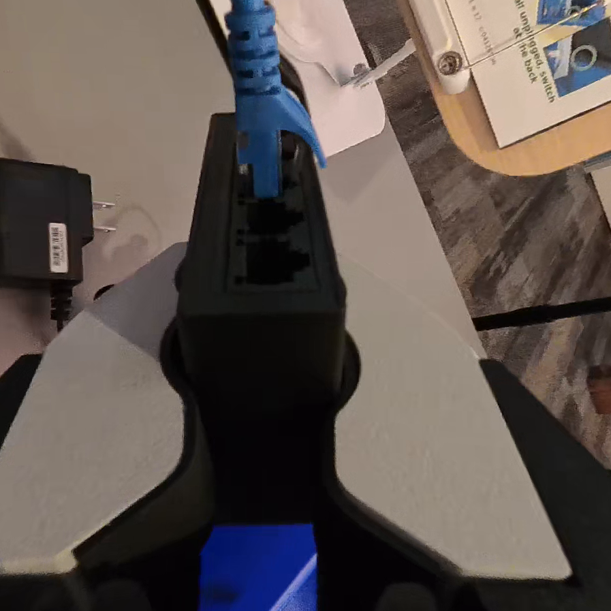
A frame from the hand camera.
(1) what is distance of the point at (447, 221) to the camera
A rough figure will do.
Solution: ~214 centimeters.
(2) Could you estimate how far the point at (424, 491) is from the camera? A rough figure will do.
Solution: ~7 centimeters.
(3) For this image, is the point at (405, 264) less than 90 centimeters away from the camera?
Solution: Yep.
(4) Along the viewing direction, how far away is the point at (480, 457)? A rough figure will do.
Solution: ~8 centimeters.
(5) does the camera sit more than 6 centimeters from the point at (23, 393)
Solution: Yep.
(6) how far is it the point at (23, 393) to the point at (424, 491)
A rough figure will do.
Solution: ~6 centimeters.
